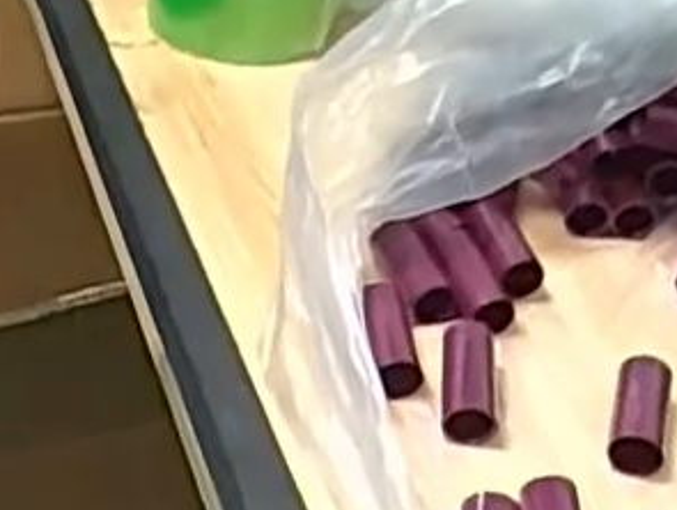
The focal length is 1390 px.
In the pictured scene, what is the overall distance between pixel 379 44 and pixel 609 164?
0.136m

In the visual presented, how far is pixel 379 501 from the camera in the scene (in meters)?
0.448

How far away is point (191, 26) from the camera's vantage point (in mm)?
725

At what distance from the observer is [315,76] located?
565mm

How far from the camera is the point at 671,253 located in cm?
63.0

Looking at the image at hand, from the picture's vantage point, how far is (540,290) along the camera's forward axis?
0.589m

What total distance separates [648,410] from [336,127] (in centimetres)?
16.1

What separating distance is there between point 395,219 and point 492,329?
5.9 centimetres

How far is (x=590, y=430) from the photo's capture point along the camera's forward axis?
528mm

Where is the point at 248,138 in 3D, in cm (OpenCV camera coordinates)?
(-4.2, -5.5, 65.2)

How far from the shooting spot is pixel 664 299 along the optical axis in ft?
1.963

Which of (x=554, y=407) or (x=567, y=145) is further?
(x=567, y=145)

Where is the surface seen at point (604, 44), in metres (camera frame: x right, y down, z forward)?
(0.114, -0.090, 0.597)

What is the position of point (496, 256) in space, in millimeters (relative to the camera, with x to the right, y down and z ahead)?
(69, 0, 617)

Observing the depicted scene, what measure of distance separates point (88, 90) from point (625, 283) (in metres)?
0.249

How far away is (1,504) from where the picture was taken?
2.642 ft

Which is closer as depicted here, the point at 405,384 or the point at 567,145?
the point at 405,384

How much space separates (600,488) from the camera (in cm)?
50.9

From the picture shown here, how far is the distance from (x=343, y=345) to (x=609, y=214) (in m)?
0.201

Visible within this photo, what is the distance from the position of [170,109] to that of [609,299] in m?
0.226
